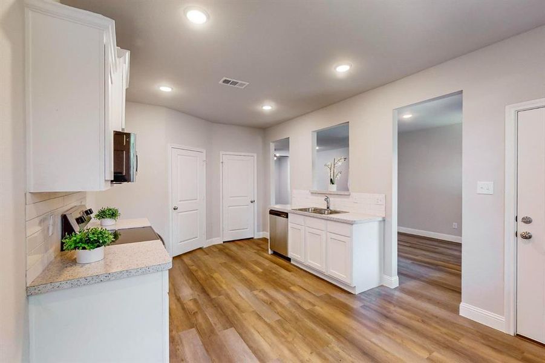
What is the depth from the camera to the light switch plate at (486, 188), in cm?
227.1
